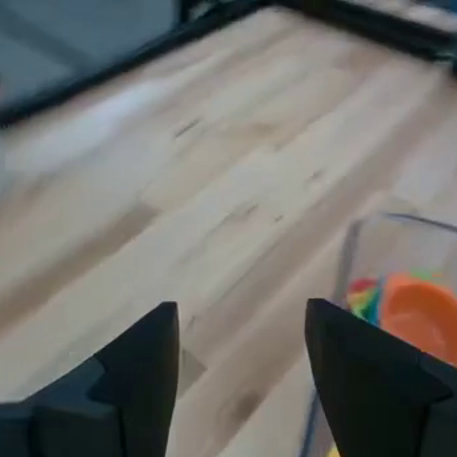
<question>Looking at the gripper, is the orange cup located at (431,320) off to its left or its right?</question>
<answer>right</answer>
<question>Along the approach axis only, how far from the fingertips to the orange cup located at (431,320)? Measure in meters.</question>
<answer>0.137 meters</answer>
